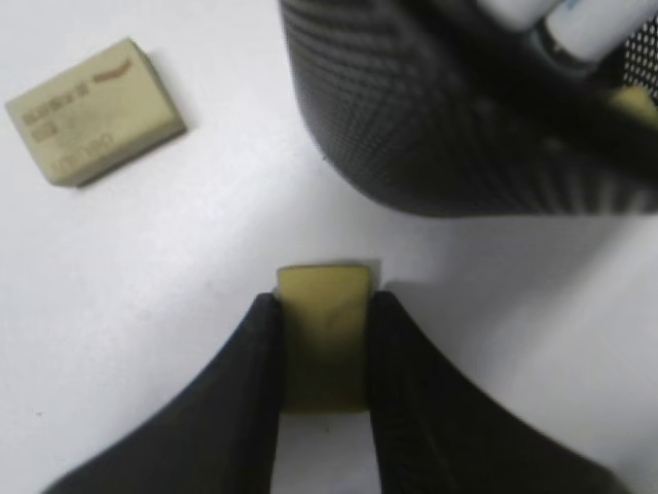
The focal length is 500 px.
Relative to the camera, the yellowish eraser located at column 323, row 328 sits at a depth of 4.4 in.
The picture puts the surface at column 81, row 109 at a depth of 4.3 in.
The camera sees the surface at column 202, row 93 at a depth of 4.7 in.
